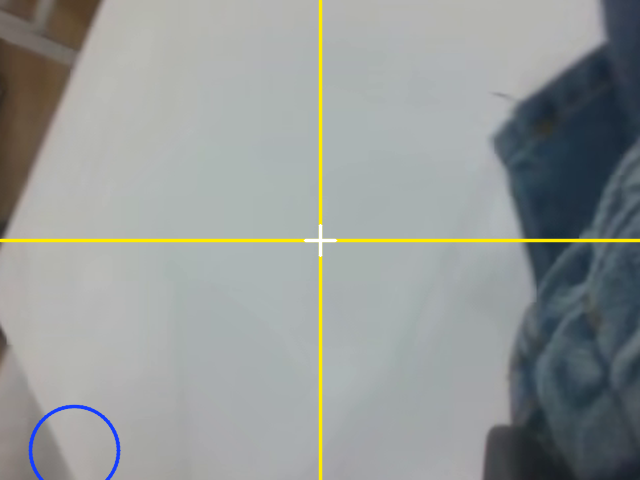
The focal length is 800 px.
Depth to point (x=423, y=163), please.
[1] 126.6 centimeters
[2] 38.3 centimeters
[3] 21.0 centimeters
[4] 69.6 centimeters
2
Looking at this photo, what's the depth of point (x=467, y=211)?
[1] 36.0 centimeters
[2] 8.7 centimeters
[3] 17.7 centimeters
1
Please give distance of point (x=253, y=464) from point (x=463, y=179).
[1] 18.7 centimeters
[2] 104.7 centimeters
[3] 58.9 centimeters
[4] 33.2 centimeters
1
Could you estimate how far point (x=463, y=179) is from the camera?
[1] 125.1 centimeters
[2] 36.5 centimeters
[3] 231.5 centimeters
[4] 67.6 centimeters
2
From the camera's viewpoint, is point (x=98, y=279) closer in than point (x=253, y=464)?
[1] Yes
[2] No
2
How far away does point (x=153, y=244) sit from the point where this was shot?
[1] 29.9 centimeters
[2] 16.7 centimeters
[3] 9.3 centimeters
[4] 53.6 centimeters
4
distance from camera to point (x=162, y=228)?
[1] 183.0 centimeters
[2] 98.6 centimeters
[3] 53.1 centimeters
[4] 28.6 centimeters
3
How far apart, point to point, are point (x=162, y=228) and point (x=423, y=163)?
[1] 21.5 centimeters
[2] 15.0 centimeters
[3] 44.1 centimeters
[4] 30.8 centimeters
1
